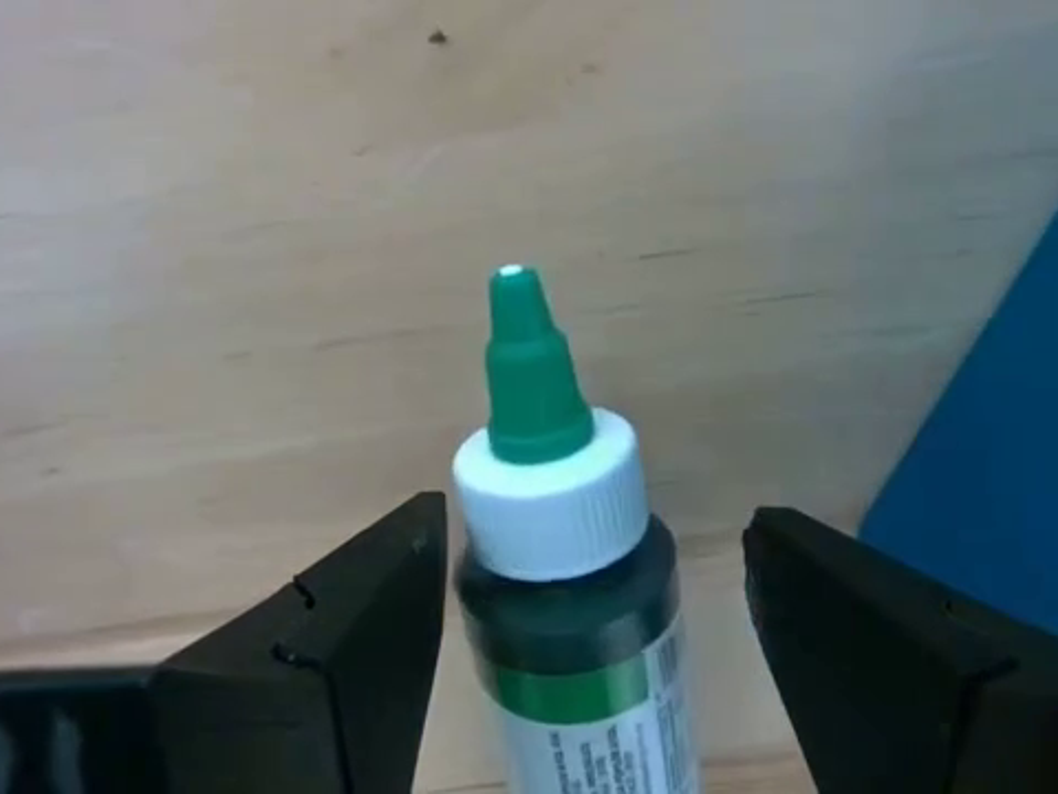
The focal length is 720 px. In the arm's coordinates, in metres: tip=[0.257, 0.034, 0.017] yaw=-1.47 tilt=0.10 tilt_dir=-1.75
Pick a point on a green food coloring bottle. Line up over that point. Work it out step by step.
Green food coloring bottle: pixel (567, 642)
Where the gripper would land: (605, 527)
Gap right in the picture ≈ -0.009 m
Gap up in the picture ≈ -0.002 m
Picture right, in the arm's axes = (cos(yaw), sin(yaw)) = (cos(-1.47), sin(-1.47)) = (0.101, -0.995)
Picture up, in the arm's axes = (-sin(yaw), cos(yaw)) = (0.995, 0.101)
Move = gap right × picture right + gap up × picture up = -0.009 × (0.101, -0.995) + (-0.002) × (0.995, 0.101) = (-0.003, 0.009) m
New position = tip + move = (0.257, 0.034) + (-0.003, 0.009) = (0.254, 0.043) m
Distance to move = √((-0.003)² + 0.009²) = 0.009 m
Lined up to begin with (within 0.02 m)? 0.009 < 0.02, so yes
